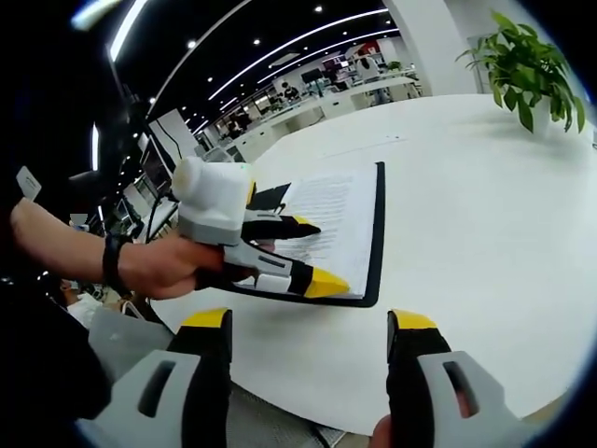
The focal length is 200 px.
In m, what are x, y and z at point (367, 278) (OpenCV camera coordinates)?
(0.069, 0.057, 0.211)

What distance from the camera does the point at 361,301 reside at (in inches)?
7.79

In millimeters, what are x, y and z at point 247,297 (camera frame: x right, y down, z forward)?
(-89, 105, 280)

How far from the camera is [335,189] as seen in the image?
0.38m

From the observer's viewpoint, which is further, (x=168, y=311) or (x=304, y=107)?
(x=304, y=107)

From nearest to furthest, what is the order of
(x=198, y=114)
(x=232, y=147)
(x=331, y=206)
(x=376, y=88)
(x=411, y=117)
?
(x=331, y=206), (x=411, y=117), (x=376, y=88), (x=232, y=147), (x=198, y=114)

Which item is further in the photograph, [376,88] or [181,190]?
[376,88]

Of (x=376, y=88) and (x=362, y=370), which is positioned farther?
(x=376, y=88)

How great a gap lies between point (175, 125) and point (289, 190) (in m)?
5.00

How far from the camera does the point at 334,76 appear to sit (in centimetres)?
354.1

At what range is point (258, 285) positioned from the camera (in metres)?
0.17

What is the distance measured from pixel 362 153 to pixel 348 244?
12.42 inches

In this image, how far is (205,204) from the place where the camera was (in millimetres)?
150

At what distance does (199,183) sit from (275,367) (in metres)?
0.20

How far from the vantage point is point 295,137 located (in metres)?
0.99

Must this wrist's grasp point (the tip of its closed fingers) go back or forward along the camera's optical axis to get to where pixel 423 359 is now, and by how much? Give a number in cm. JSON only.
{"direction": "back", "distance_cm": 8.1}

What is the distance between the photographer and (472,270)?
0.502 feet

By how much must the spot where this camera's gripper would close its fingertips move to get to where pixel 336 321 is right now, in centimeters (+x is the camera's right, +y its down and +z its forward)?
(2.9, 3.9, 6.9)

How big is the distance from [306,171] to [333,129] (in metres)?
0.39

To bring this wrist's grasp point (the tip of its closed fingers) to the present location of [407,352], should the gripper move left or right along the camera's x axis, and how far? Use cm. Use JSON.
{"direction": "right", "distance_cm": 3.2}

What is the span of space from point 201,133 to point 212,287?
570.6 cm

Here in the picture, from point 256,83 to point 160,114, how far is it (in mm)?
2876

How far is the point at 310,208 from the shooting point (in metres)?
0.36

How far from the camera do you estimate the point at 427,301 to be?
6.35 inches

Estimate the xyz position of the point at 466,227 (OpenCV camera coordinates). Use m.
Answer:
(0.206, -0.001, 0.191)

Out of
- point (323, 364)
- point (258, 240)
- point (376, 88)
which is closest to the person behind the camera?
point (323, 364)

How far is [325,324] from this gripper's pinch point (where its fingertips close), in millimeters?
86
